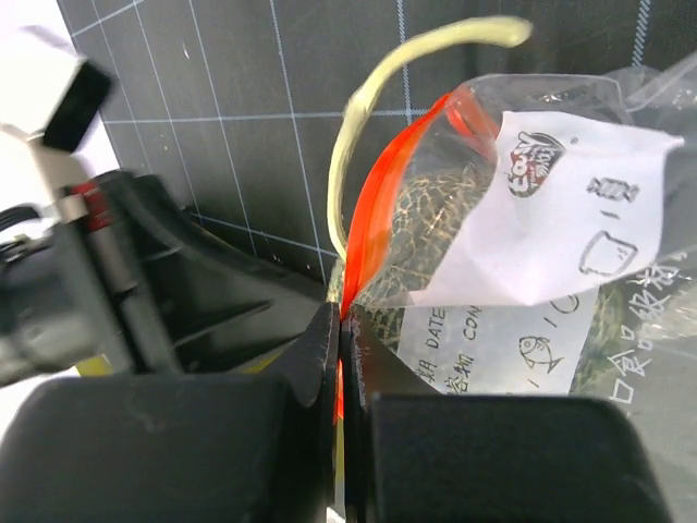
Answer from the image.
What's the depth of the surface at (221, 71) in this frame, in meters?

Somewhere near 0.346m.

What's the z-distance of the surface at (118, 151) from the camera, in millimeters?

597mm or so.

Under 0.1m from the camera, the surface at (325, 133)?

no

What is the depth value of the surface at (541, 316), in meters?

The depth is 0.141m.

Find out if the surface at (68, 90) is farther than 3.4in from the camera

yes

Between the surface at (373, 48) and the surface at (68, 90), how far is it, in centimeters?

Looks like 15.2cm.

